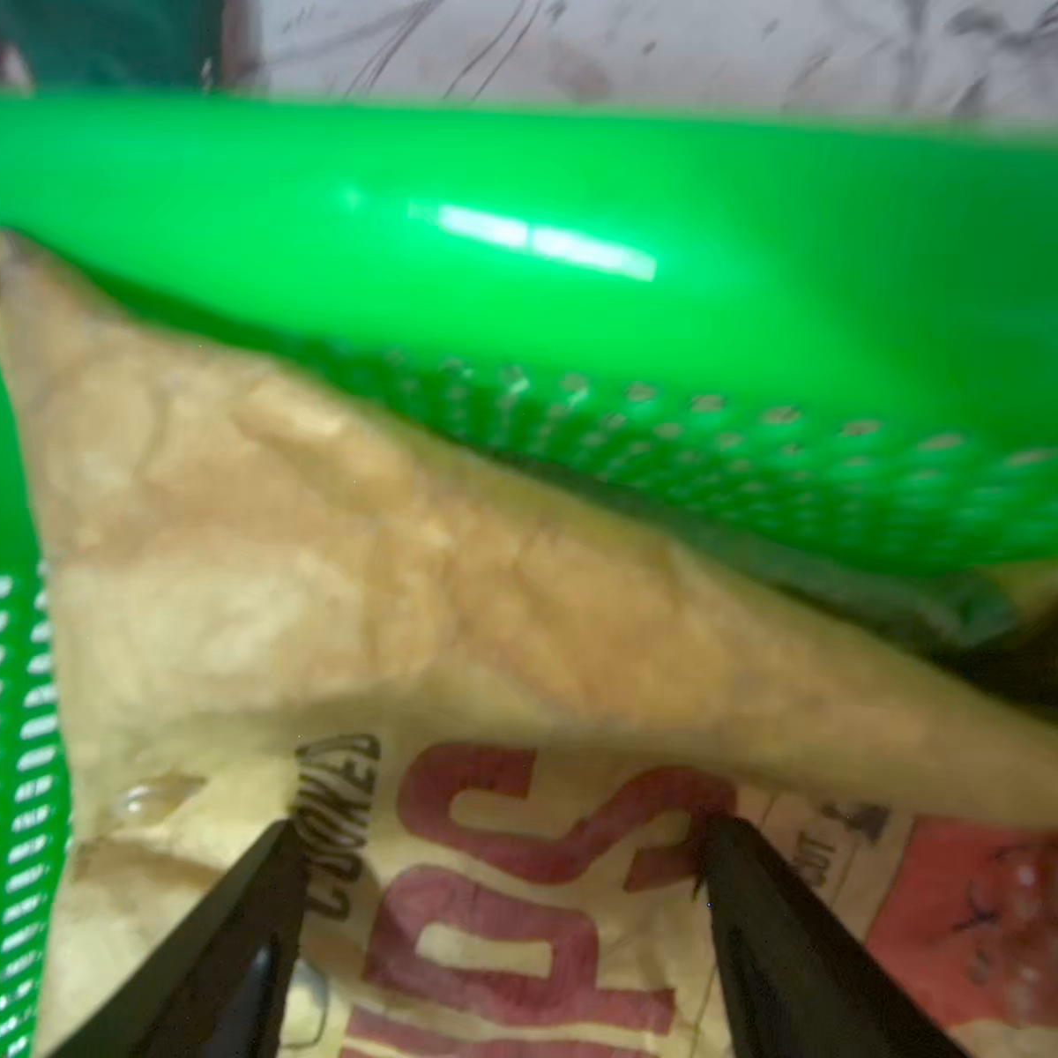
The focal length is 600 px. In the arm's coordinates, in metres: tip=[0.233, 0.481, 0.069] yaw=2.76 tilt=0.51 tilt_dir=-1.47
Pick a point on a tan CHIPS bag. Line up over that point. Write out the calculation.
Tan CHIPS bag: pixel (502, 915)
Going straight down, the gripper lands at: (511, 858)
Error right in the picture ≈ 0.002 m
Error up in the picture ≈ 0.001 m
Picture right, in the arm's axes = (cos(yaw), sin(yaw)) = (cos(2.76), sin(2.76)) = (-0.928, 0.372)
Picture up, in the arm's axes = (-sin(yaw), cos(yaw)) = (-0.372, -0.928)
Move = error right · picture right + error up · picture up = 0.002 · (-0.928, 0.372) + 0.001 · (-0.372, -0.928) = (-0.002, 0.000) m
Goal = tip + move = (0.233, 0.481) + (-0.002, 0.000) = (0.231, 0.481) m
Length of the move = √((-0.002)² + 0.000²) = 0.002 m
Already lined up (within 0.02 m)? 0.002 < 0.02, so yes
